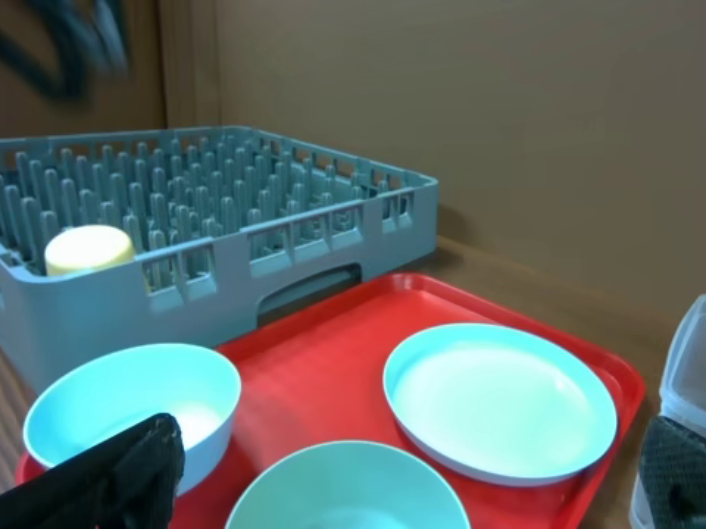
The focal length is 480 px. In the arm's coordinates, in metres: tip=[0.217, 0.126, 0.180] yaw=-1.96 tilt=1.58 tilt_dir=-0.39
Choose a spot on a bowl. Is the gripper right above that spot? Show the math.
Bowl: at (175, 379)
Going straight down, the gripper lands: below the image
Error right in the image ≈ -0.157 m
Error up in the image ≈ 0.207 m
Image right, in the arm's axes = (cos(yaw), sin(yaw)) = (cos(-1.96), sin(-1.96)) = (-0.379, -0.925)
Image up, in the arm's axes = (-sin(yaw), cos(yaw)) = (0.925, -0.379)
Move = error right × image right + error up × image up = -0.157 × (-0.379, -0.925) + 0.207 × (0.925, -0.379) = (0.251, 0.067) m
New position = tip + move = (0.217, 0.126) + (0.251, 0.067) = (0.468, 0.193) m
Length of the move = √(0.251² + 0.067²) = 0.260 m
Lined up (within 0.02 m)? 0.260 ≥ 0.02, so no
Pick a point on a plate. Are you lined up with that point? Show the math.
Plate: at (502, 406)
Going straight down, the gripper lands: below the image
Error right in the image ≈ 0.091 m
Error up in the image ≈ 0.234 m
Image right, in the arm's axes = (cos(yaw), sin(yaw)) = (cos(-1.96), sin(-1.96)) = (-0.379, -0.925)
Image up, in the arm's axes = (-sin(yaw), cos(yaw)) = (0.925, -0.379)
Move = error right × image right + error up × image up = 0.091 × (-0.379, -0.925) + 0.234 × (0.925, -0.379) = (0.182, -0.173) m
New position = tip + move = (0.217, 0.126) + (0.182, -0.173) = (0.399, -0.047) m
Length of the move = √(0.182² + (-0.173)²) = 0.251 m
Lined up (within 0.02 m)? 0.251 ≥ 0.02, so no
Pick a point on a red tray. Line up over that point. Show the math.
Red tray: at (309, 360)
Going straight down, the gripper lands: below the image
Error right in the image ≈ -0.074 m
Error up in the image ≈ 0.277 m
Image right, in the arm's axes = (cos(yaw), sin(yaw)) = (cos(-1.96), sin(-1.96)) = (-0.379, -0.925)
Image up, in the arm's axes = (-sin(yaw), cos(yaw)) = (0.925, -0.379)
Move = error right × image right + error up × image up = -0.074 × (-0.379, -0.925) + 0.277 × (0.925, -0.379) = (0.284, -0.037) m
New position = tip + move = (0.217, 0.126) + (0.284, -0.037) = (0.501, 0.089) m
Length of the move = √(0.284² + (-0.037)²) = 0.286 m
Lined up before moving (within 0.02 m)? 0.286 ≥ 0.02, so no
